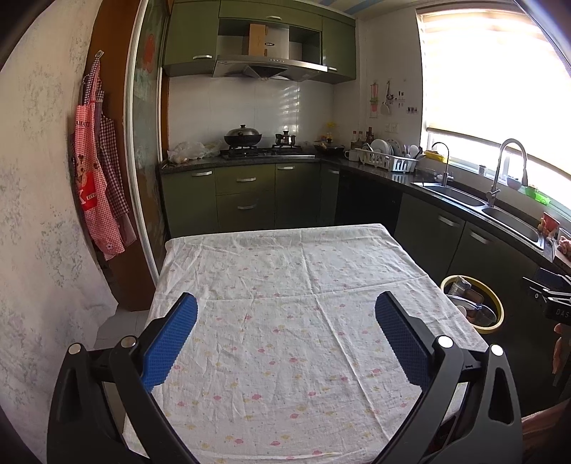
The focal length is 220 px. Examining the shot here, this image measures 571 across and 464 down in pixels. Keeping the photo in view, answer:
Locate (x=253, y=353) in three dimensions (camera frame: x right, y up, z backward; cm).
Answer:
(-4.2, -16.8, -28.0)

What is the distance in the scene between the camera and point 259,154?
5.529 feet

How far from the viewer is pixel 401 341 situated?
0.078m

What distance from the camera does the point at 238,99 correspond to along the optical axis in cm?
172.6

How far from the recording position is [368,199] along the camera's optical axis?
4.222ft

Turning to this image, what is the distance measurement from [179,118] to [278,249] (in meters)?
1.788

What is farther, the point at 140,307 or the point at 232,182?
the point at 232,182

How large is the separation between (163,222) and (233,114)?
1154 millimetres

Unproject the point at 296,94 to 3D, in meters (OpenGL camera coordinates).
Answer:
(0.128, 1.414, -1.883)

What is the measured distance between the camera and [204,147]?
1.654 meters

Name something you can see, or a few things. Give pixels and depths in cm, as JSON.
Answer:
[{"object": "wok", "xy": [242, 137], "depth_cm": 158.1}]

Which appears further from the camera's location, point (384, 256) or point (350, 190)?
point (350, 190)

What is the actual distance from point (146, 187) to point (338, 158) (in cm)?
144.5

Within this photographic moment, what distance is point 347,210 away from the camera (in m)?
1.515

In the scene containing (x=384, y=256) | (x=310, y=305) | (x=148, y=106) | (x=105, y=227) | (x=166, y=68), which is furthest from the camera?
(x=166, y=68)

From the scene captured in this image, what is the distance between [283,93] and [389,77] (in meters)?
1.031

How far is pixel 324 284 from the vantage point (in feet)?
1.398

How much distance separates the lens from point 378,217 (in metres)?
1.225
